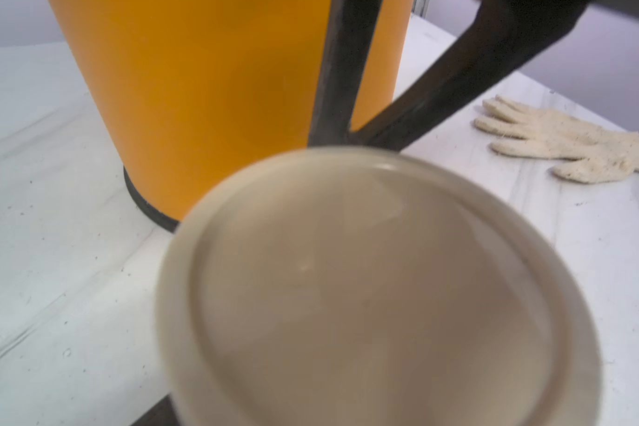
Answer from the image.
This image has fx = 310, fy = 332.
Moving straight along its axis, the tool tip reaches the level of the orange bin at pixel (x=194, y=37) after 9.9 cm.
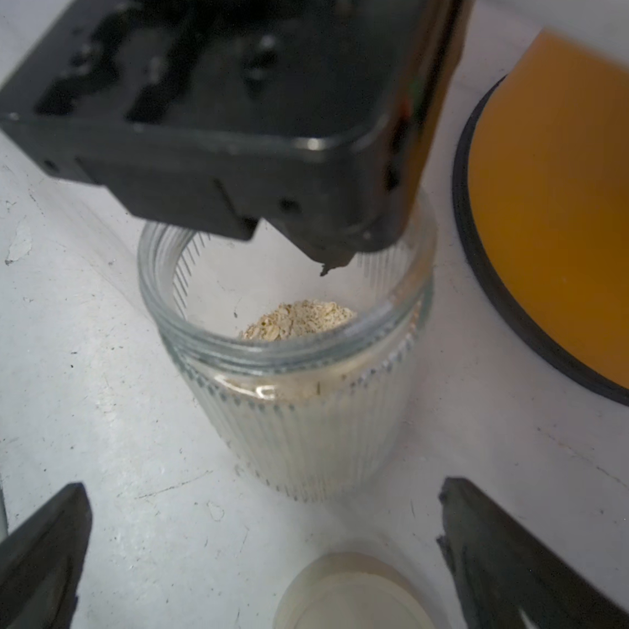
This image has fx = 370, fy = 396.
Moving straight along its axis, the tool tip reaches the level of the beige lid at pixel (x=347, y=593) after 3.5 cm.
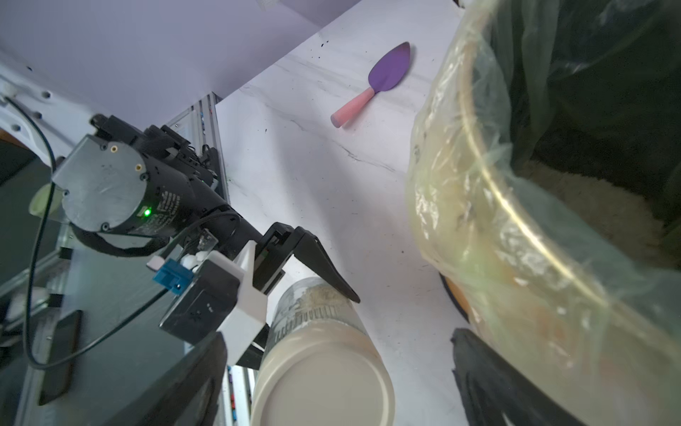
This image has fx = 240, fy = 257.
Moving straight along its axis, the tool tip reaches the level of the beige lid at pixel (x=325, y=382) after 1.3 cm.
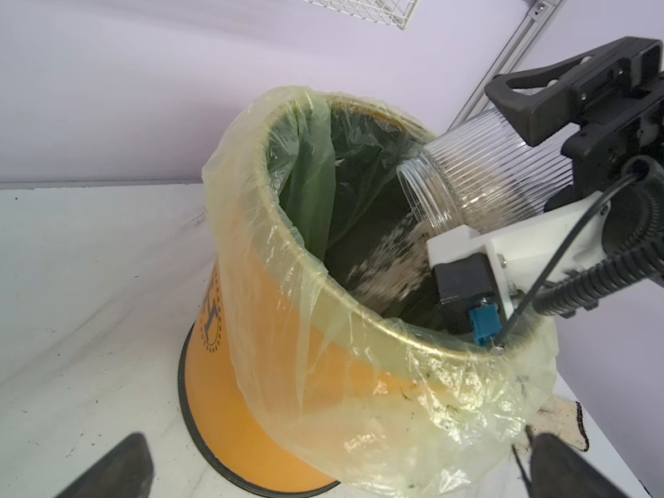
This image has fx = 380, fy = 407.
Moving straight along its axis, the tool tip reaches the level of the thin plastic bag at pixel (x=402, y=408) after 6.6 cm.
